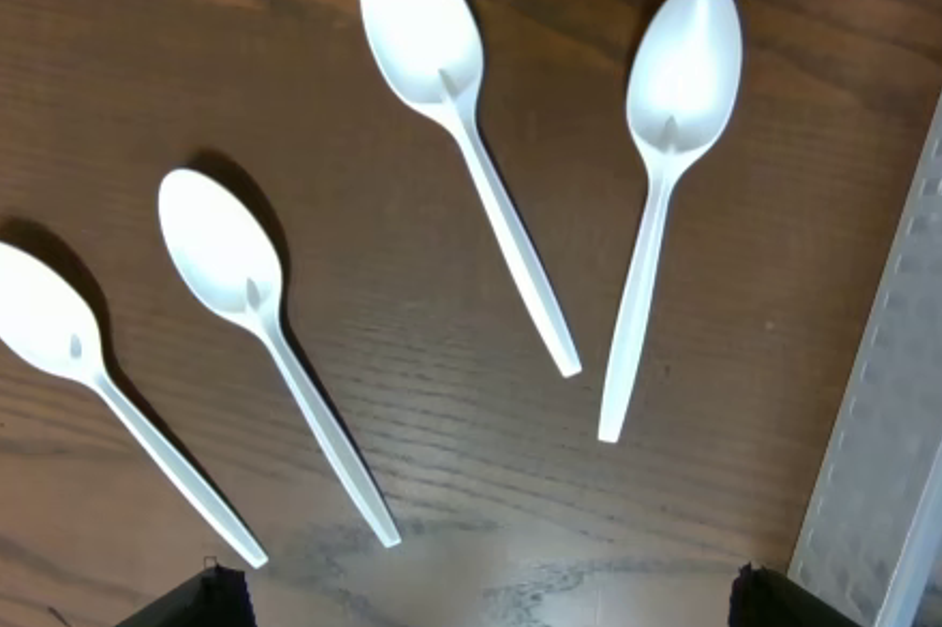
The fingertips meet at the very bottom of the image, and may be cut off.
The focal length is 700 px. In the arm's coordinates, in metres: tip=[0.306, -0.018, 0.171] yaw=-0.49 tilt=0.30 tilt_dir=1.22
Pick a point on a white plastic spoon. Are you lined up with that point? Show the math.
White plastic spoon: at (35, 312)
Going straight down, the gripper lands at: (499, 371)
Offset right in the picture ≈ -0.182 m
Offset up in the picture ≈ 0.021 m
Picture right, in the arm's axes = (cos(yaw), sin(yaw)) = (cos(-0.49), sin(-0.49)) = (0.882, -0.471)
Picture up, in the arm's axes = (-sin(yaw), cos(yaw)) = (0.471, 0.882)
Move = offset right * picture right + offset up * picture up = -0.182 * (0.882, -0.471) + 0.021 * (0.471, 0.882) = (-0.151, 0.104) m
Target = tip + move = (0.306, -0.018) + (-0.151, 0.104) = (0.155, 0.086) m
Length of the move = sqrt((-0.151)^2 + 0.104^2) = 0.183 m
Lined up (within 0.02 m)? 0.183 >= 0.02, so no
